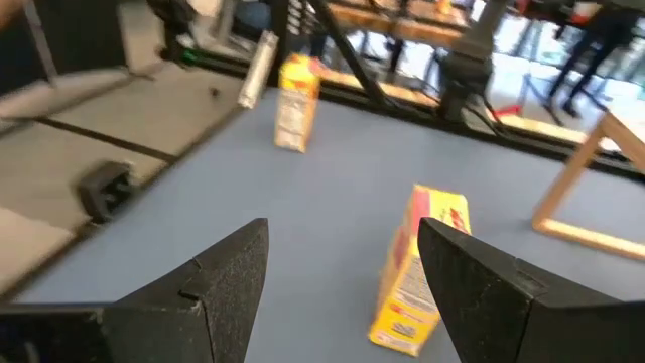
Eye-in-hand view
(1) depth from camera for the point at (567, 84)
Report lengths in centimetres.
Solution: roughly 332.4 cm
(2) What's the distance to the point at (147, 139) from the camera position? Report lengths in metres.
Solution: roughly 1.950 m
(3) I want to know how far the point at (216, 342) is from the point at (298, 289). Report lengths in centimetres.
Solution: roughly 26.7 cm
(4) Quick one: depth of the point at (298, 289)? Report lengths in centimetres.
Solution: roughly 31.8 cm
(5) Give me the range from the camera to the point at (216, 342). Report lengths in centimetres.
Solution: roughly 6.3 cm
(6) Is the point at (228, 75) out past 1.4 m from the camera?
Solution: no
